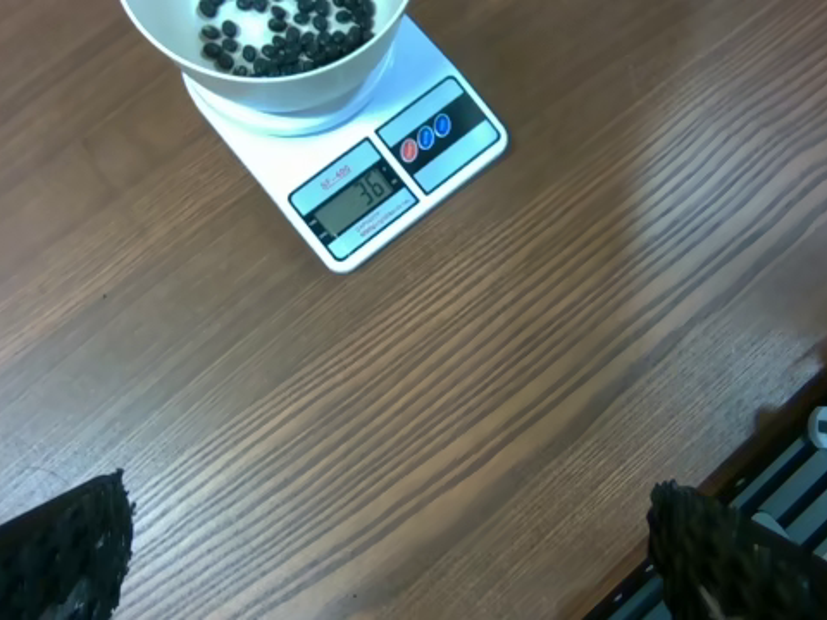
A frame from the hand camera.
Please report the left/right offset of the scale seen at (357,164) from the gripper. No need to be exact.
3cm to the left
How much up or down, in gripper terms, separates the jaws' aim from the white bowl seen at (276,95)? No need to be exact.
4cm up
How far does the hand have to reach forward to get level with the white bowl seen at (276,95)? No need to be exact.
25cm
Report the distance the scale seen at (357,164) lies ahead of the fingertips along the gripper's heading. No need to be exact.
30cm
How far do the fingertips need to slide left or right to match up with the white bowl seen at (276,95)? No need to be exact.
7cm to the left
